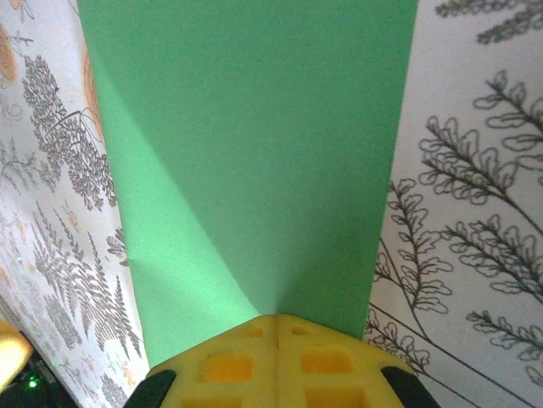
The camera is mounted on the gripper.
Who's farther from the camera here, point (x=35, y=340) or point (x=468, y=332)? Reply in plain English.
From the camera's viewpoint, the farther of point (x=35, y=340) and point (x=468, y=332) is point (x=35, y=340).
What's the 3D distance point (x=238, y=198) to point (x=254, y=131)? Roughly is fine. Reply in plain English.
In the real scene, point (x=238, y=198) and point (x=254, y=131) are separated by 2 cm, point to point.
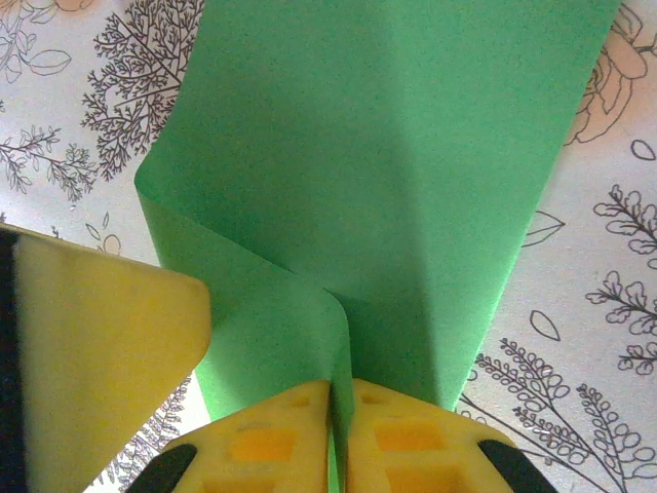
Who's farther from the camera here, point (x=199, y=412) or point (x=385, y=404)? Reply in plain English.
From the camera's viewpoint, the farther of point (x=199, y=412) and point (x=385, y=404) is point (x=199, y=412).
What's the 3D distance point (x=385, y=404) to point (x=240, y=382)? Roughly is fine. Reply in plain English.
In the real scene, point (x=385, y=404) and point (x=240, y=382) are separated by 4 cm, point to point.
